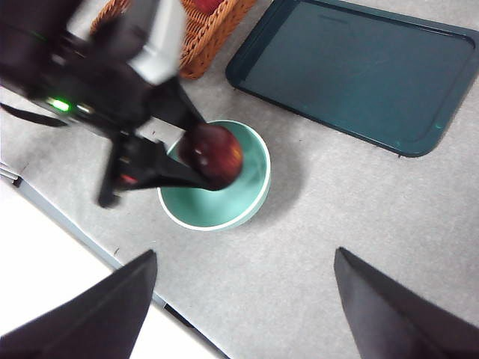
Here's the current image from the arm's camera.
For the plum near x=212, y=155, is its width over 10 centimeters?
no

Which of the plum near x=212, y=155 and the dark tray near x=359, y=71 is at the front, depth-wise?
It's the plum.

